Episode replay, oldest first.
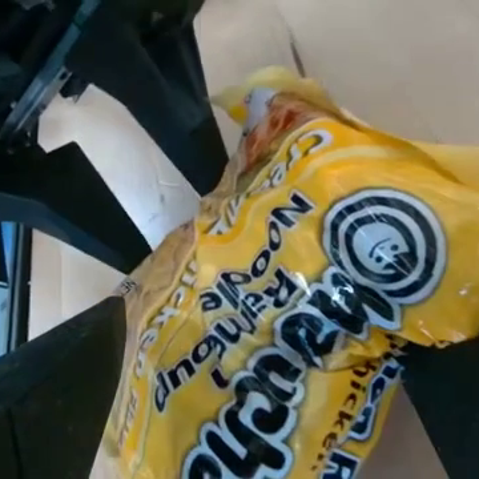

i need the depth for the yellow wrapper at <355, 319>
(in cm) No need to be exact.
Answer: 8
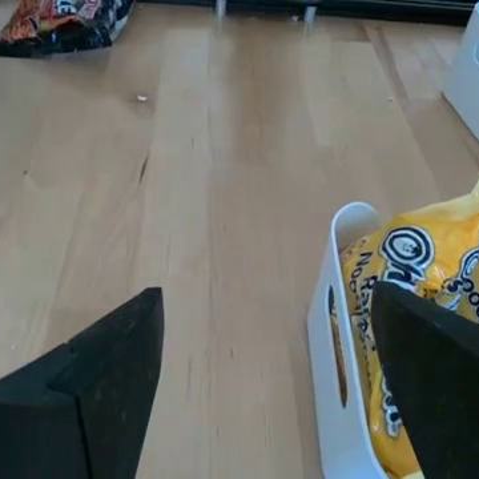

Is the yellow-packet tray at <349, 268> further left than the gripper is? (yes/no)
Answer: No
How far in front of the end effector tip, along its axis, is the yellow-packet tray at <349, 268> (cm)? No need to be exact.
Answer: 8
